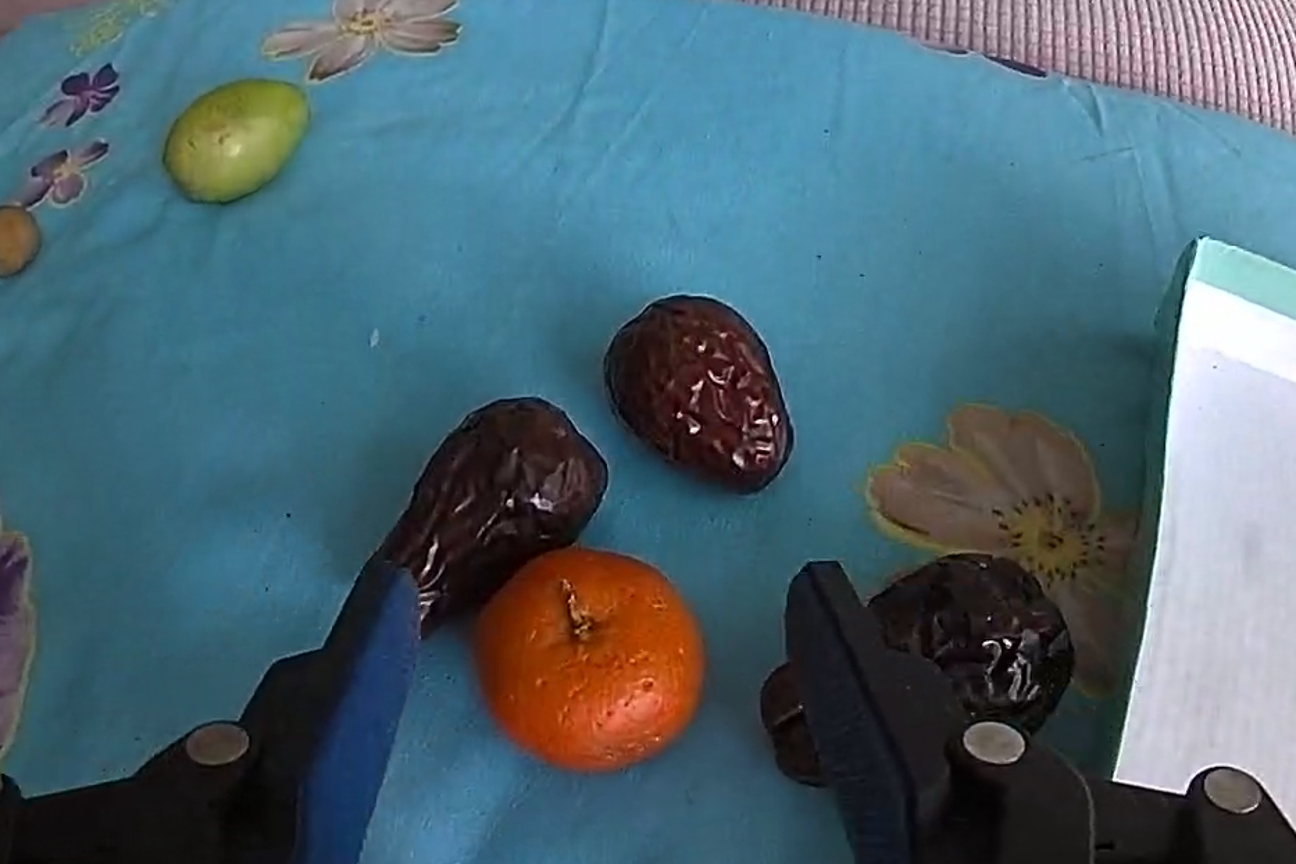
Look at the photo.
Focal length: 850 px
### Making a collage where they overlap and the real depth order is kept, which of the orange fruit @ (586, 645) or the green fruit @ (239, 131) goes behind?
the green fruit

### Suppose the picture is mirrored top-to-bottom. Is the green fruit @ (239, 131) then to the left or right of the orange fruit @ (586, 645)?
left

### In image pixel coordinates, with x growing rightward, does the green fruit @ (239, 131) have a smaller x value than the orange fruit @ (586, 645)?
yes

